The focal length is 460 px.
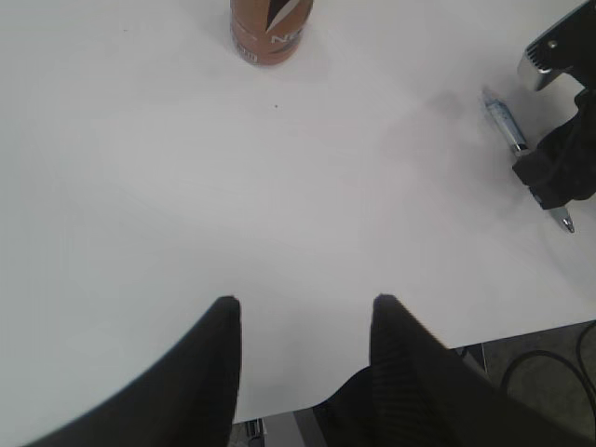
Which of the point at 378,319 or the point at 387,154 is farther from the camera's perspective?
the point at 387,154

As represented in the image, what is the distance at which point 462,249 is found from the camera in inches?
15.96

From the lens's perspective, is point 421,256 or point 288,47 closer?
point 288,47

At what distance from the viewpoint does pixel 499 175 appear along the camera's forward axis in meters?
0.411

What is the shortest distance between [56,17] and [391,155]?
0.952 feet

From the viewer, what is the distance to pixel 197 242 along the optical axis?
1.219 ft

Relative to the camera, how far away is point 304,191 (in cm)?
38.5

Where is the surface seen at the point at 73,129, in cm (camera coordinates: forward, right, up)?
(35.9, -17.5, 6.1)

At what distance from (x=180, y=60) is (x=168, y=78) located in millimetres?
18

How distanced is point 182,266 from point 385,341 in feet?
0.953

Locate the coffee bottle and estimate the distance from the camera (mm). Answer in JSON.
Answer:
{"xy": [271, 31], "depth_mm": 309}

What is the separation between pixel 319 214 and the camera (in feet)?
1.270

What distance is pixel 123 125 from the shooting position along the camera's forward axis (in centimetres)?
36.5

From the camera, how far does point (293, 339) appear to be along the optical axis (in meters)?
0.383

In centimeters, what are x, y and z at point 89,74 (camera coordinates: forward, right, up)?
(36.2, -16.3, 10.4)

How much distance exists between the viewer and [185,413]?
7.1 cm

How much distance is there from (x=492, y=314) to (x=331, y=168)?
7.63 inches

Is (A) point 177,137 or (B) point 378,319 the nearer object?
(B) point 378,319
